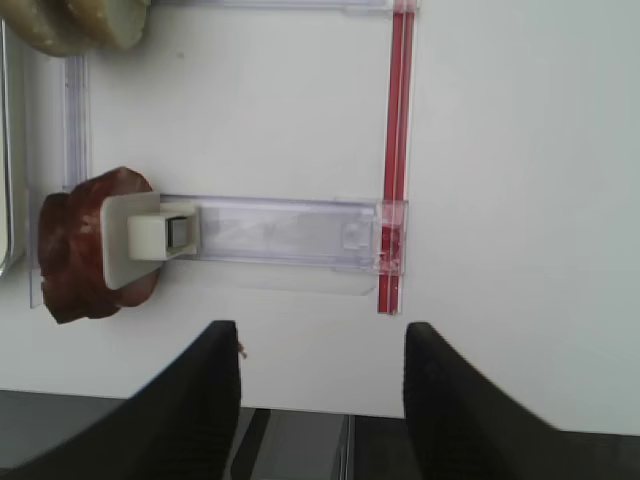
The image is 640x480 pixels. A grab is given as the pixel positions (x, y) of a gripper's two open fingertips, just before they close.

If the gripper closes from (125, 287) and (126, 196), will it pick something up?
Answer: No

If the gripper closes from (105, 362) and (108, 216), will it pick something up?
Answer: No

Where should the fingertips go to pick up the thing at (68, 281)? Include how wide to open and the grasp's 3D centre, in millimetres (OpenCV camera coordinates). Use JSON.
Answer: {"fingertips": [[30, 233], [208, 239]], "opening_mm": 82, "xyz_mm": [-92, 5, 223]}

